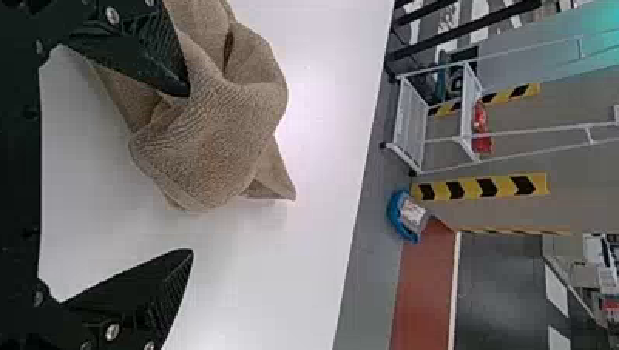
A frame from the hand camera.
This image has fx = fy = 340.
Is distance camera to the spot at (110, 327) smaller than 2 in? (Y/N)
N
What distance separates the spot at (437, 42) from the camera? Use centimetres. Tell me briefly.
The spot at (437, 42) lies at roughly 205.2 cm from the camera.
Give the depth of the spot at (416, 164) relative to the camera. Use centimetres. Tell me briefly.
Measured from the camera, the spot at (416, 164) is 224.8 cm away.
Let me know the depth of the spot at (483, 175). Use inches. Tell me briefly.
The distance between the lens and the spot at (483, 175) is 78.5 in.
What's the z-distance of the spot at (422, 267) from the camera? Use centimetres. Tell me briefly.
From the viewpoint of this photo, the spot at (422, 267) is 231.1 cm away.
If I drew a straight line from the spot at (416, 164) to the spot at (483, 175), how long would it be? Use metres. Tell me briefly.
Between the spot at (416, 164) and the spot at (483, 175), the distance is 0.429 m.
